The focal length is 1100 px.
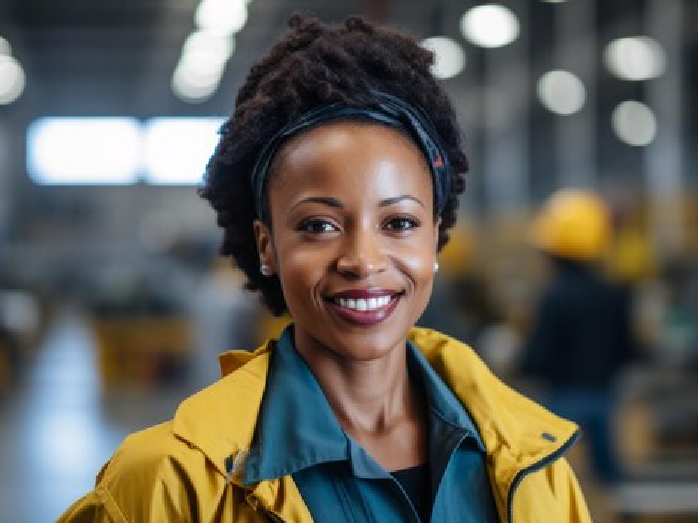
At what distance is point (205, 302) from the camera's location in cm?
930

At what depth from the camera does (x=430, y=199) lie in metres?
1.67

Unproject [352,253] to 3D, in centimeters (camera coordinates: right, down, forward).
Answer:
(1, -1, 155)

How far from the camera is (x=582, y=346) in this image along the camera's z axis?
5.88 metres

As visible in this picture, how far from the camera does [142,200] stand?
3637 centimetres

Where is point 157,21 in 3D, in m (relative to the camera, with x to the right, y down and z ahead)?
(-3.57, -4.46, 20.53)

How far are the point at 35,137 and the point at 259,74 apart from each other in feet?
71.2

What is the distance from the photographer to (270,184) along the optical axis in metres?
1.64

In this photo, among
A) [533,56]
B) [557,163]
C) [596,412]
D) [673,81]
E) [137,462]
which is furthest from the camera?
[557,163]

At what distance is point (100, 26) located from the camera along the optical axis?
71.7ft

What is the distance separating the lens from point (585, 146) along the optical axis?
20511 mm

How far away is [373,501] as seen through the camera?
5.09 feet

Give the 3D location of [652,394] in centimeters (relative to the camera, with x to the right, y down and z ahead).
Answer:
(222, 98, 805)

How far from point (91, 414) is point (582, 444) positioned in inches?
254

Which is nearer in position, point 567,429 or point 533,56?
point 567,429

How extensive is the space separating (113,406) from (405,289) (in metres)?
10.7

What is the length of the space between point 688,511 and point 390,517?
4.14 meters

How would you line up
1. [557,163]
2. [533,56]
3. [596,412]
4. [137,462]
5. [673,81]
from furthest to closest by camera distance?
1. [557,163]
2. [533,56]
3. [673,81]
4. [596,412]
5. [137,462]

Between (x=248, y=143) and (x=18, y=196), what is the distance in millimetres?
33842

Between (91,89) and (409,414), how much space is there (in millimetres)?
31656

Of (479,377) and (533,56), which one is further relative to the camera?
(533,56)

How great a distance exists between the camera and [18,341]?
15.6 metres
